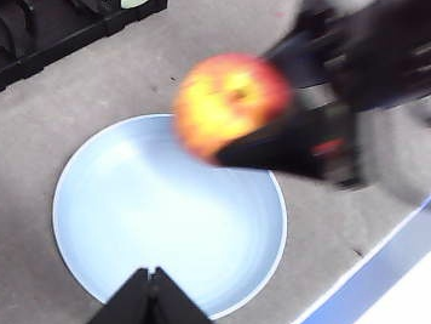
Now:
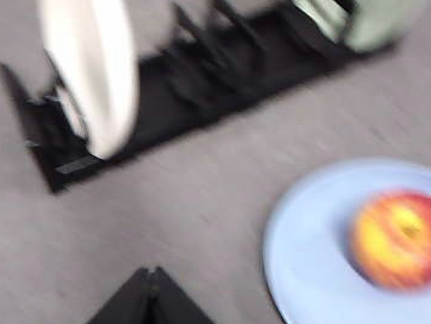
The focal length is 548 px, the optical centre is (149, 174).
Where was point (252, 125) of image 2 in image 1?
[34, 89]
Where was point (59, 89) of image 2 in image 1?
out of view
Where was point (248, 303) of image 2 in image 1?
[42, 268]
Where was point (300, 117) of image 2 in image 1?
[81, 76]
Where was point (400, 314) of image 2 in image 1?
[180, 252]
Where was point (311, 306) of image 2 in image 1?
[101, 259]
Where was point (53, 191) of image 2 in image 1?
out of view
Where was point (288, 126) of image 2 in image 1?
[70, 87]
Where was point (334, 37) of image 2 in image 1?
out of view
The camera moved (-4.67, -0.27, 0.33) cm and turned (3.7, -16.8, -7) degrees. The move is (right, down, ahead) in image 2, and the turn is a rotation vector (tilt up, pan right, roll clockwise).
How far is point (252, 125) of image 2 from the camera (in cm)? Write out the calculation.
Same point in image 1: (34, 89)
Lens distortion: small
Without the rotation = (34, 89) rotated by (-3.7, 16.8, 7) degrees = (205, 123)
Shift in x = 205 - 252 = -47 px
Pixels from centre = 205 - 149 = 56 px
Depth = (focal length * move right - pixels from centre * move ahead) / shift = (548 * (-4.67) - 56 * 0.33) / (-47) = (-2559.16 - 18.48) / (-47) = -2577.64 / (-47) = 54.8 cm
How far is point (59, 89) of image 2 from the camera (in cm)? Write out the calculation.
Same point in image 1: out of view, so can't triangulate
Depth ≈ 58.0 cm
